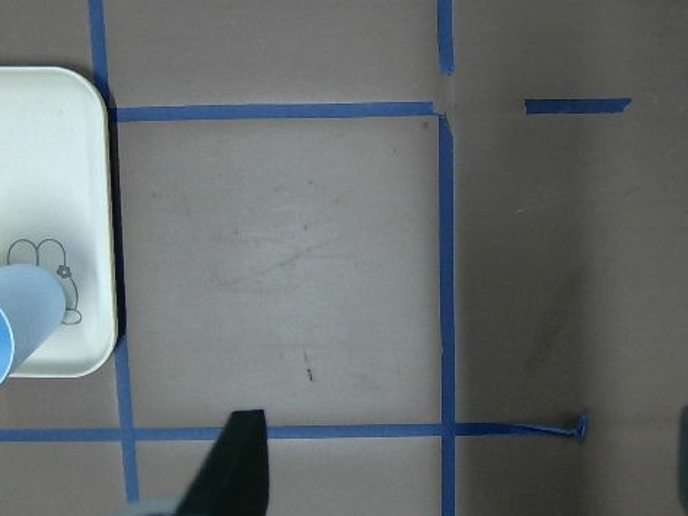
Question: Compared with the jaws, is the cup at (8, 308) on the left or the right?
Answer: left

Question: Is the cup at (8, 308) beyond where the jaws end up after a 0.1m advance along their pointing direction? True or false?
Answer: true

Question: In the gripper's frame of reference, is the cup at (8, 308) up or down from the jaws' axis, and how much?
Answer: down by 0.052m

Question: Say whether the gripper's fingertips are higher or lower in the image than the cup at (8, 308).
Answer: lower

